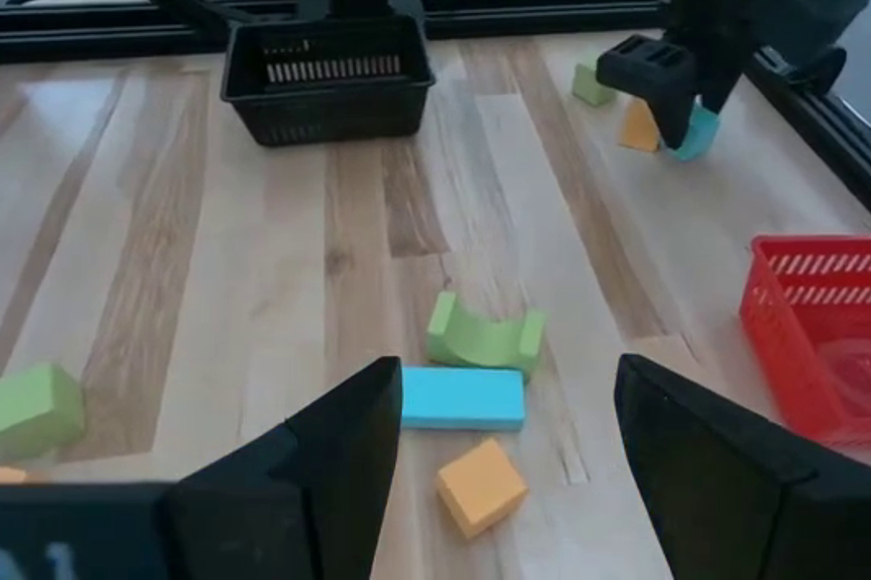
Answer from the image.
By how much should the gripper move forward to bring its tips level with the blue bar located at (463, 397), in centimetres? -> 13.7 cm forward.
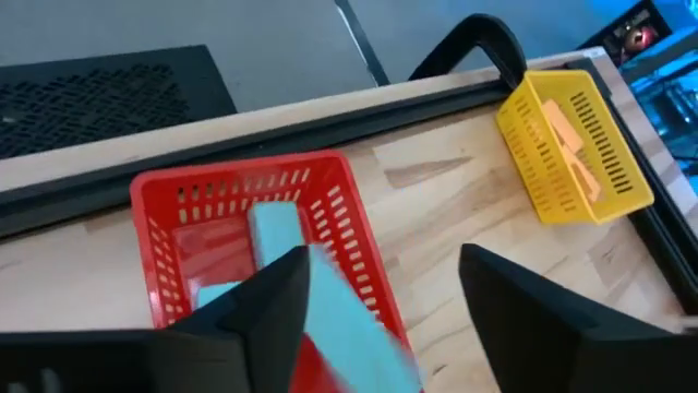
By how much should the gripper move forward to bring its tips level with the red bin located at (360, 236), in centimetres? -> 9.2 cm forward.
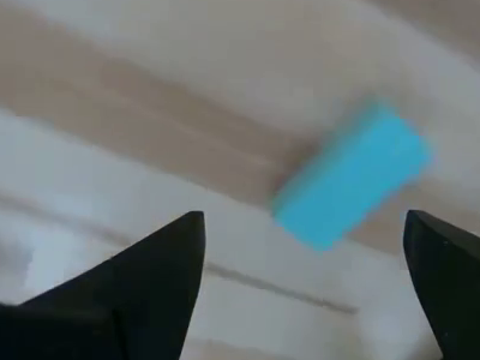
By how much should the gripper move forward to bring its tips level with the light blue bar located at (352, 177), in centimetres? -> 3.1 cm forward.
